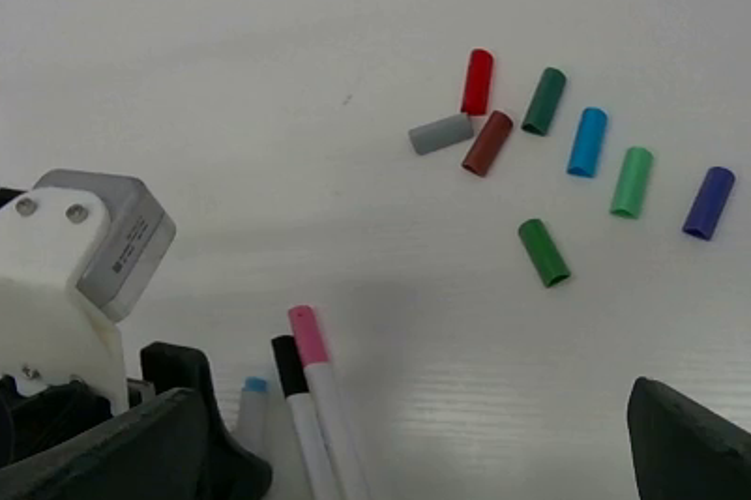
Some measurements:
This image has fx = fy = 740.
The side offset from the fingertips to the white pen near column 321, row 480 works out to 4.9 cm to the left.
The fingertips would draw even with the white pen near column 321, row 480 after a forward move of 7.6 cm.
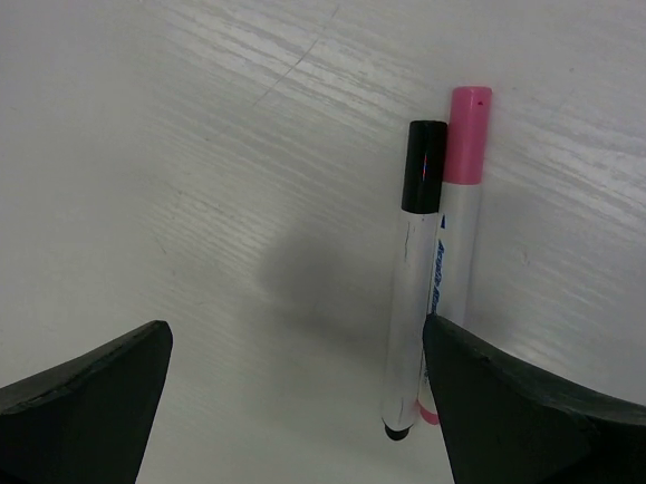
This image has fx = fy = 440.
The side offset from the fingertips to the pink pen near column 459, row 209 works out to 5.6 cm to the right.
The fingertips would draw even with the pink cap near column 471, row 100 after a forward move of 4.9 cm.
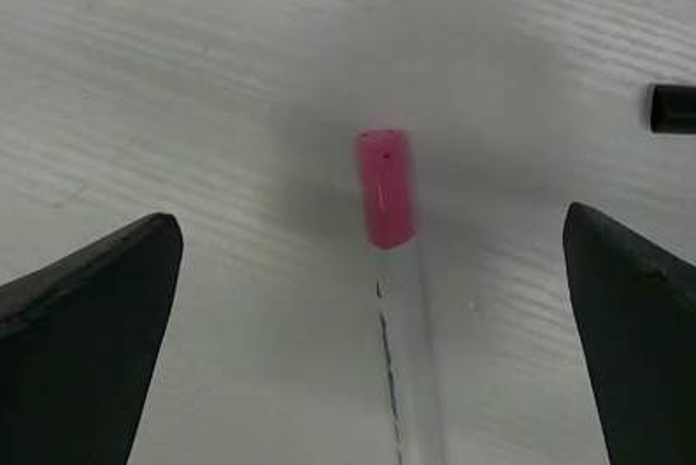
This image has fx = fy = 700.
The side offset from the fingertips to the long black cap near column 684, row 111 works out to 7.9 cm to the right.
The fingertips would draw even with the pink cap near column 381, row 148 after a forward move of 3.4 cm.
